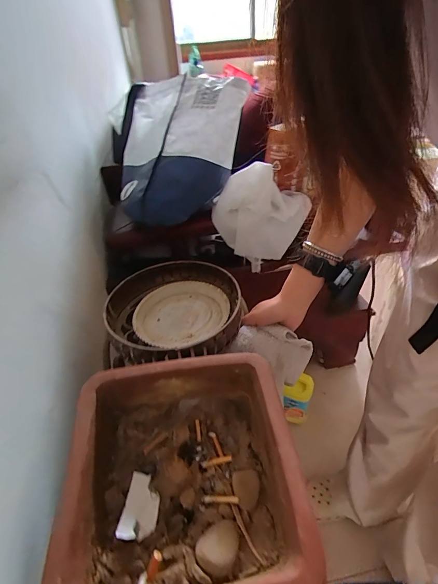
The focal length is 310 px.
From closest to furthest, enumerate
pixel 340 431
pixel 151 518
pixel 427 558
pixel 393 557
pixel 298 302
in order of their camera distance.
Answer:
pixel 151 518 < pixel 298 302 < pixel 427 558 < pixel 393 557 < pixel 340 431

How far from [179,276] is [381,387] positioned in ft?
1.47

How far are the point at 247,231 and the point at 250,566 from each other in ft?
1.93

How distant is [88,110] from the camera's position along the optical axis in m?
0.96

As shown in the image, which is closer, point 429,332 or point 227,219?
point 429,332

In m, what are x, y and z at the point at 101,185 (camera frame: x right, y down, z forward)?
(-0.345, -0.313, 0.905)

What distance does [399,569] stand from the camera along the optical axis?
2.218 feet

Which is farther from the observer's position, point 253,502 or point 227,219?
point 227,219

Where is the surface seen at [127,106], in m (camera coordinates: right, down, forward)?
(-0.234, -0.476, 0.788)

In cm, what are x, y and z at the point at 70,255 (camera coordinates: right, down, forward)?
(-27.4, -6.7, 56.8)

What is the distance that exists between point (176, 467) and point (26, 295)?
320mm

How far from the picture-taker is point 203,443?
0.39 m

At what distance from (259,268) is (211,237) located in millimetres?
152

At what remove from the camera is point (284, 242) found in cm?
75.2

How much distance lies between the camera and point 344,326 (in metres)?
1.06

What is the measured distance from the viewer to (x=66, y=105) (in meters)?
0.82

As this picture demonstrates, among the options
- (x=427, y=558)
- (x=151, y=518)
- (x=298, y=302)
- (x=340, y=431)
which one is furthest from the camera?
(x=340, y=431)

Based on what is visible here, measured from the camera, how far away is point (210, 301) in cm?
55.0

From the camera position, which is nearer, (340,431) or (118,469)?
(118,469)

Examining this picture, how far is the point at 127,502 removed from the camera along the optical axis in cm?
33.1

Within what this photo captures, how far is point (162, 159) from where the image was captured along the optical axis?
67.8cm

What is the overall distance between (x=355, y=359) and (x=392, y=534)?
21.41 inches

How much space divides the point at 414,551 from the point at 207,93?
107.5 centimetres
